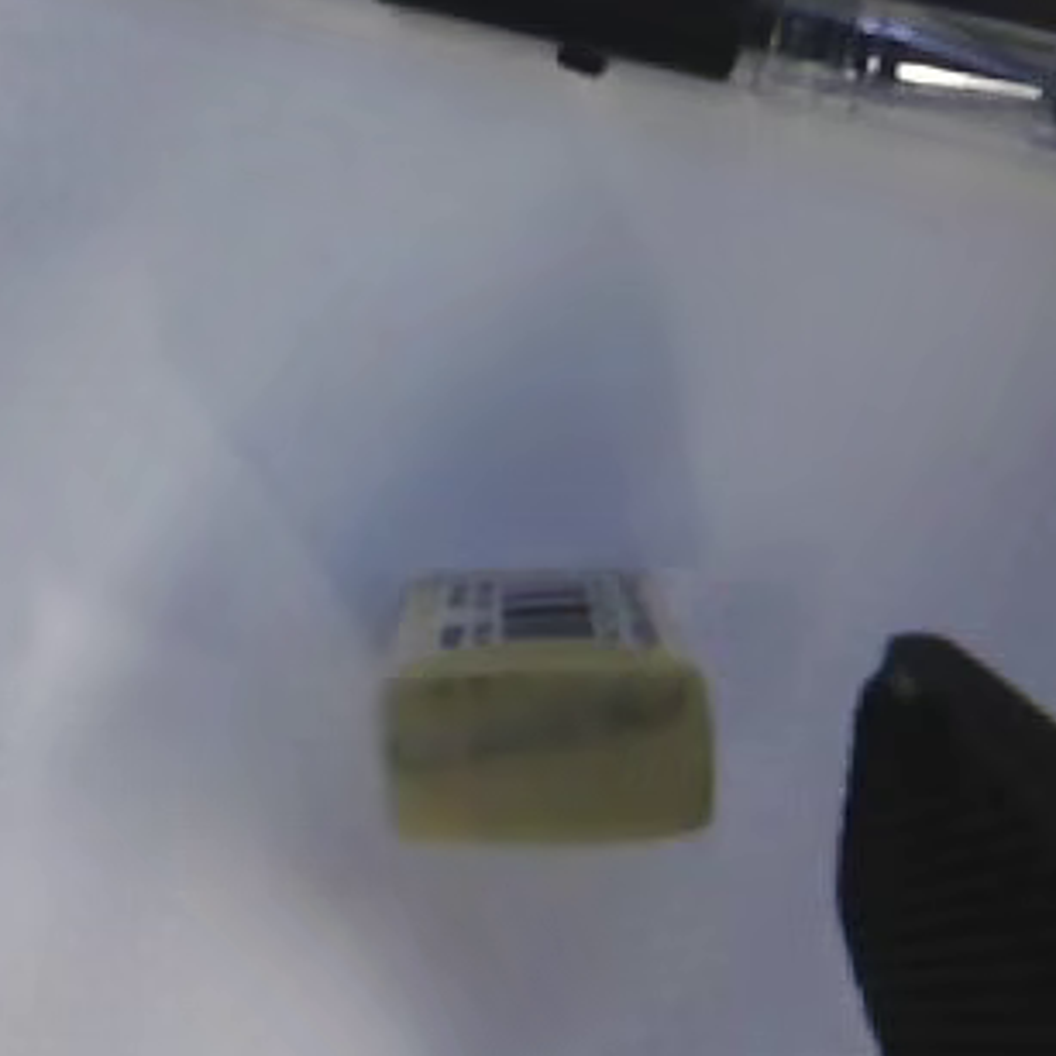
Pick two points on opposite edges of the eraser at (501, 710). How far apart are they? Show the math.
Actual size: about 2.2 cm
Endpoints: (379, 713), (709, 705)
Size in the image = sqrt((709 - 379)^2 + (713 - 705)^2) = 330 px
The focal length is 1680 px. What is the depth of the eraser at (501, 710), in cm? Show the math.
Distance = focal length * actual size / size in the image = 1680 * 2.2 / 330 = 11.2 cm
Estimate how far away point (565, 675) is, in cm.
11.5
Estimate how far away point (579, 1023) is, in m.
0.15
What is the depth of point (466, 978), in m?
0.15
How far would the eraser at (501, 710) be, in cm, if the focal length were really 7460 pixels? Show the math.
Distance = focal length * actual size / size in the image = 7460 * 2.2 / 330 = 49.7 cm
